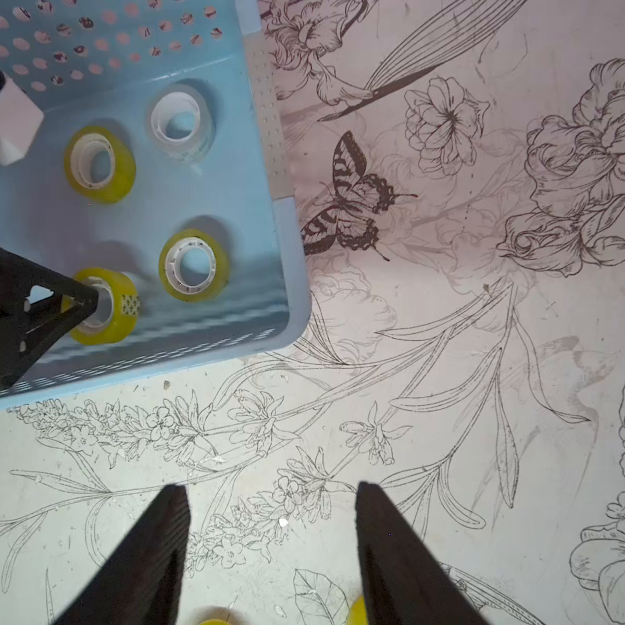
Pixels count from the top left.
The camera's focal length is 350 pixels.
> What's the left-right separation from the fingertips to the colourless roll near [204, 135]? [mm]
left by 50 millimeters
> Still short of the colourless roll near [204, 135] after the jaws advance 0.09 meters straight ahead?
yes
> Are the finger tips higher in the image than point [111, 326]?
no
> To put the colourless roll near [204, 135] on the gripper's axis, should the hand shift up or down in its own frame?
up
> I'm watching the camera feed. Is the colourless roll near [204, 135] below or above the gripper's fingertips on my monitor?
above
